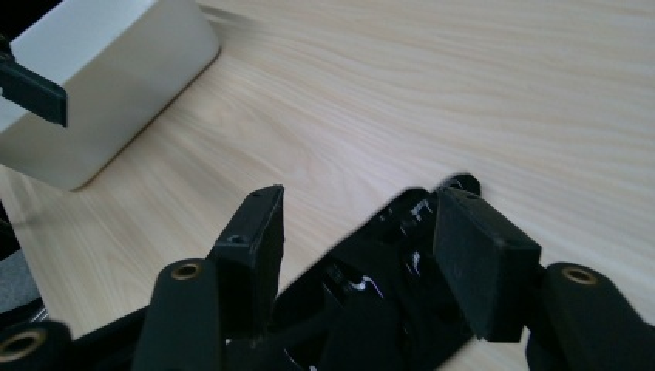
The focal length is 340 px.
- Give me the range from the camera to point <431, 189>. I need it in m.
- 0.24 metres
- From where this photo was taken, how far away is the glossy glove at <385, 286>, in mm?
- 205 millimetres
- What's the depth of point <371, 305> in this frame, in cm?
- 20 centimetres
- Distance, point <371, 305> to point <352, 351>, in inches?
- 1 inch
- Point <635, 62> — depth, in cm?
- 24 centimetres
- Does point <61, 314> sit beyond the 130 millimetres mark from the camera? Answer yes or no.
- yes
